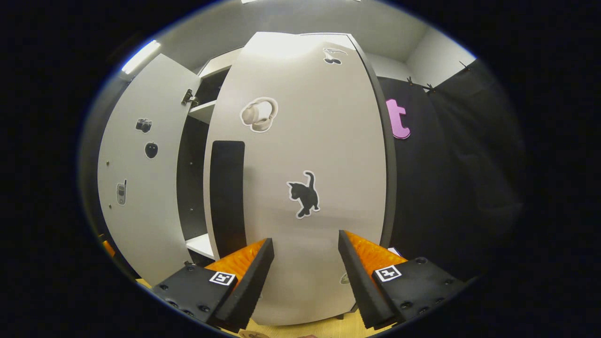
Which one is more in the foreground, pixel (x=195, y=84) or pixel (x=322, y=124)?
Pixel (x=322, y=124)

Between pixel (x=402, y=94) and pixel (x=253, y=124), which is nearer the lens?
Pixel (x=253, y=124)

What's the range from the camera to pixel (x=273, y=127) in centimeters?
Roughly 22.0 cm

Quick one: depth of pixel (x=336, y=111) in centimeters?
Roughly 21.4 cm

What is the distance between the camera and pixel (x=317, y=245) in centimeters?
Roughly 20.2 cm

